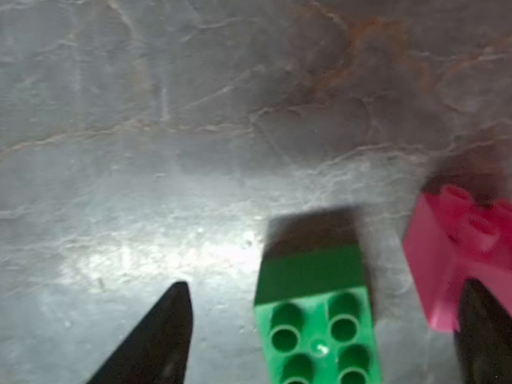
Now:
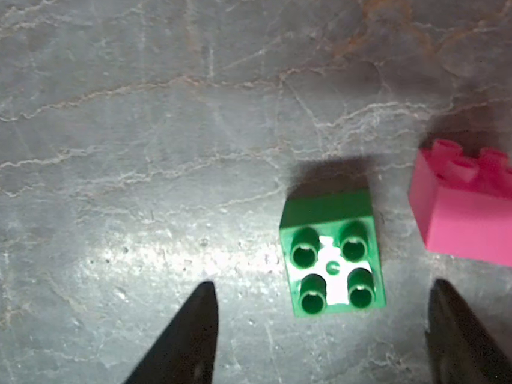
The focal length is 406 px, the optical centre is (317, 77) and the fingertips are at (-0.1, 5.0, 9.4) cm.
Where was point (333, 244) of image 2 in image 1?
[320, 322]
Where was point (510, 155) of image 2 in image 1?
out of view
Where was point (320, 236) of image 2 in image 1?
[304, 313]
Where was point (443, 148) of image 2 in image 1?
[452, 199]
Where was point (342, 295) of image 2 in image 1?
[331, 377]
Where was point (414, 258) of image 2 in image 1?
[412, 317]
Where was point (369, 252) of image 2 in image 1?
[362, 329]
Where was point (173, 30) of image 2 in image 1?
[116, 66]
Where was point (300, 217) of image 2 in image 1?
[279, 288]
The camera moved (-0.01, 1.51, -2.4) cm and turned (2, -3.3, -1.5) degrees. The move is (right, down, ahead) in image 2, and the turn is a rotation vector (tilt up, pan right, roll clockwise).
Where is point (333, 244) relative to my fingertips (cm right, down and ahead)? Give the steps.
In image 1: (320, 322)
Lens distortion: small
Corrected for the turn = (320, 322) rotated by (-2, 3.3, 1.5) degrees = (337, 342)
Shift in y = 342 − 244 = 98 px
Pixels from centre = 342 − 77 = 265 px
Depth = (focal length × move down − pixels from centre × move ahead) / shift = (406 × 1.51 − 265 × (-2.4)) / 98 = (613.06 − (-636)) / 98 = 1249.06 / 98 = 12.7 cm
Right of the camera ≈ 0.5 cm
Down from the camera ≈ 4.9 cm
Offset = (right, down, depth) − fingertips = (0.5, 4.9, 12.7) − (-0.1, 5.0, 9.4) = (0.6, -0.1, 3.3) cm
Would closing now pinch that exact spot? no
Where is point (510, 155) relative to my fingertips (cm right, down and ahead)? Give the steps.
In image 1: out of view, so can't triangulate
Depth by eye ≈ 14.5 cm
Right of the camera ≈ 6.9 cm
Down from the camera ≈ 2.6 cm
Offset = (right, down, depth) − fingertips = (6.9, 2.6, 14.5) − (-0.1, 5.0, 9.4) = (7.0, -2.4, 5.1) cm
Would closing now pinch that exact spot? no
